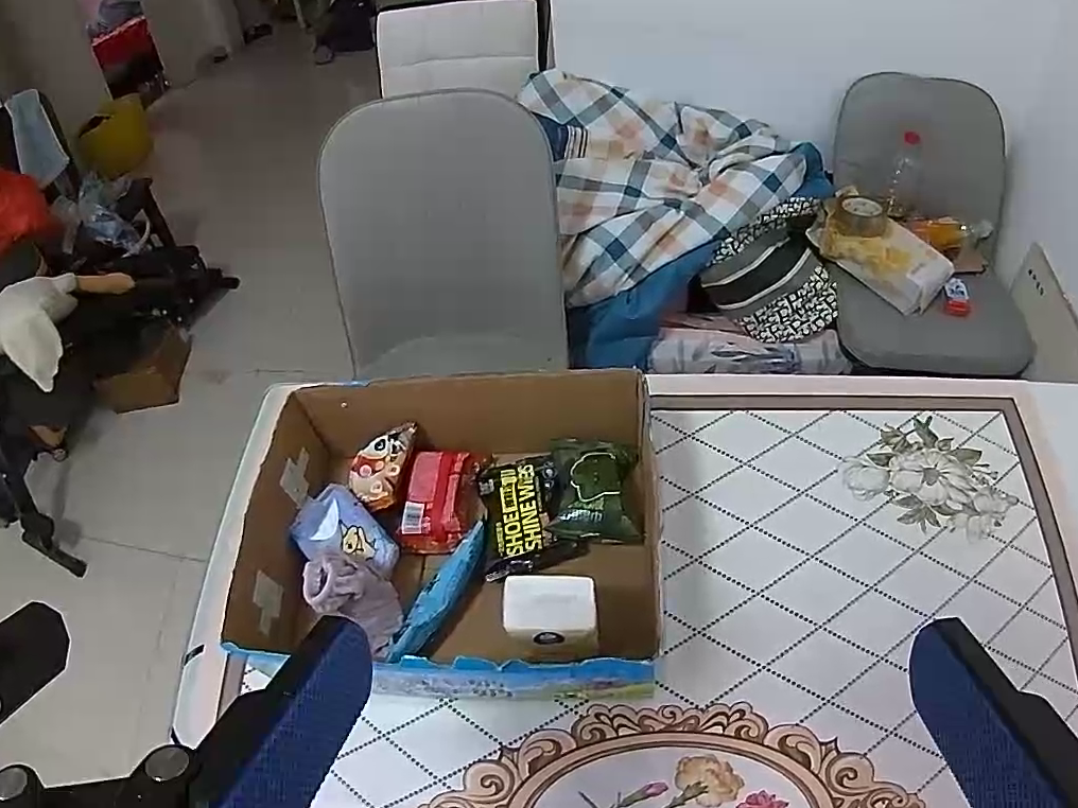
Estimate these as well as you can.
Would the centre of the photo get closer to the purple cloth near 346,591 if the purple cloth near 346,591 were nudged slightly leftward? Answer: No.
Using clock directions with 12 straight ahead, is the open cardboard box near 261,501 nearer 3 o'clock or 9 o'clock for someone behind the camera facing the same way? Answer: 9 o'clock.
